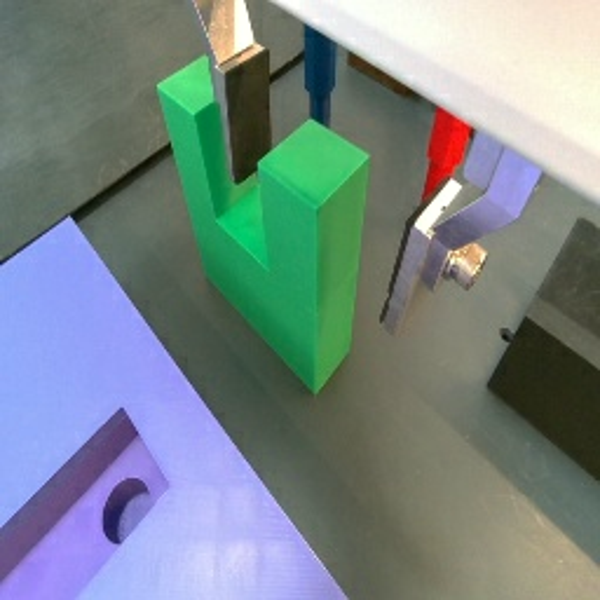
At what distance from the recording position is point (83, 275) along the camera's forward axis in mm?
176

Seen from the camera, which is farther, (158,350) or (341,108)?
(341,108)

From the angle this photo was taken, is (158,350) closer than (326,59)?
Yes

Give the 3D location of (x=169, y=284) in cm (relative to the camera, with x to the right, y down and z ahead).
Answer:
(-8.2, -0.9, 24.4)

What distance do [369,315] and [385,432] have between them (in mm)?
57

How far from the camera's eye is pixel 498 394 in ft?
0.64

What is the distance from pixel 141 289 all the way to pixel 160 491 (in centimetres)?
12.3

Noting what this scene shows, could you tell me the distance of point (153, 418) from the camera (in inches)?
5.49

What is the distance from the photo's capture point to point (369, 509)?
0.17m

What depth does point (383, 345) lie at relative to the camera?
8.39 inches

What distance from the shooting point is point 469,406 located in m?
0.19

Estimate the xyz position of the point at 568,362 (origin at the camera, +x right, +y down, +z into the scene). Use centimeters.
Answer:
(11.7, 1.9, 15.5)

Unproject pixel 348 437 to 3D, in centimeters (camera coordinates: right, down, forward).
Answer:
(2.8, 5.2, 18.8)

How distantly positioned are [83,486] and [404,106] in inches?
12.76

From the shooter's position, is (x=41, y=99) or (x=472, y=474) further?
(x=41, y=99)

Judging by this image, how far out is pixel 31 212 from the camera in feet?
0.84

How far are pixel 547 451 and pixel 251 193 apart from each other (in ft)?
0.59

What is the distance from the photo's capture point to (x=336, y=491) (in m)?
0.18

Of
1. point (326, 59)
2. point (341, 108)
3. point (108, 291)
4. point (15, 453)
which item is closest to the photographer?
point (15, 453)

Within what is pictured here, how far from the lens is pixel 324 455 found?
0.18 meters

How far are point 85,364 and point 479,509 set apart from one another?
0.18 m

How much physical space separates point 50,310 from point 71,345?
0.070 feet

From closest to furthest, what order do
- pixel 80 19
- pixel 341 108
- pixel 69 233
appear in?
pixel 69 233
pixel 80 19
pixel 341 108
